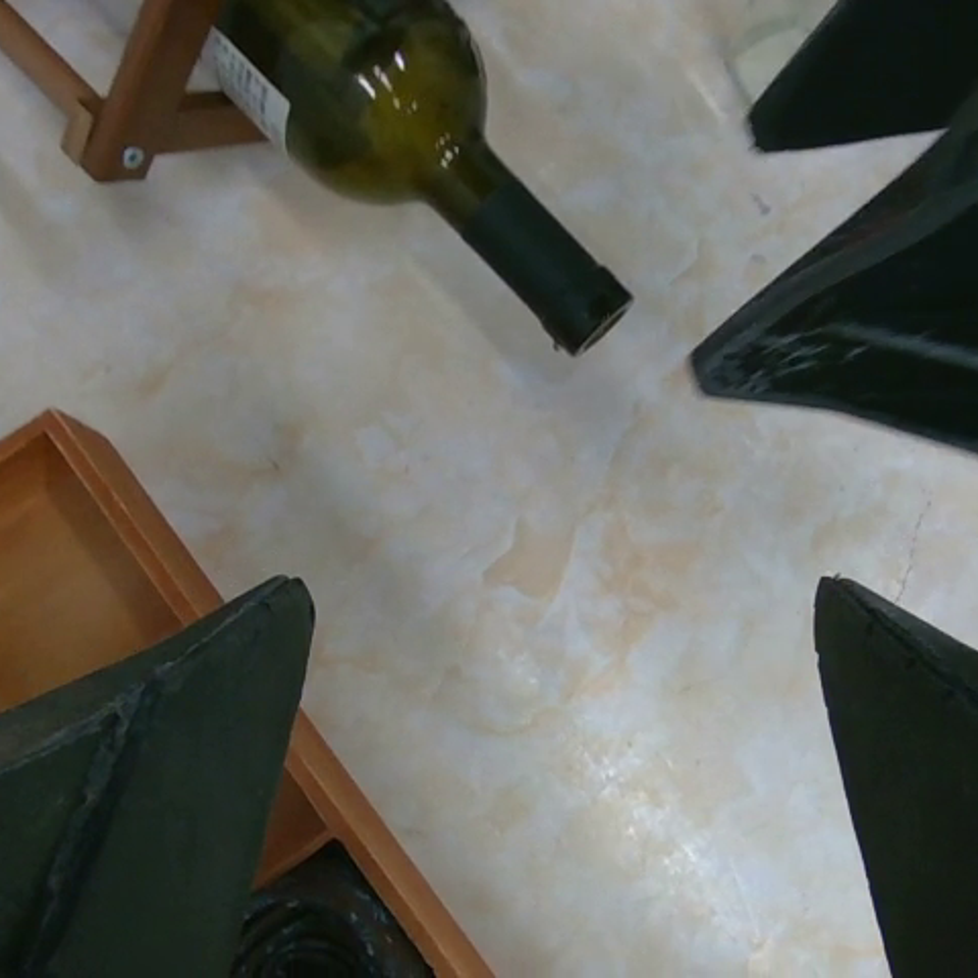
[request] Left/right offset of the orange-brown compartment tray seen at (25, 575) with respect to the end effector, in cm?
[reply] Left: 20.4 centimetres
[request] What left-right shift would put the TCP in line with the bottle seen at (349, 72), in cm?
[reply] Left: 6.6 centimetres
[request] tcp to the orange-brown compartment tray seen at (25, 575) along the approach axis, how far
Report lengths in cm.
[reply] About 10.8 centimetres
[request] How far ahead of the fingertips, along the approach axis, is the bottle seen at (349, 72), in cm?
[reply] About 19.5 centimetres
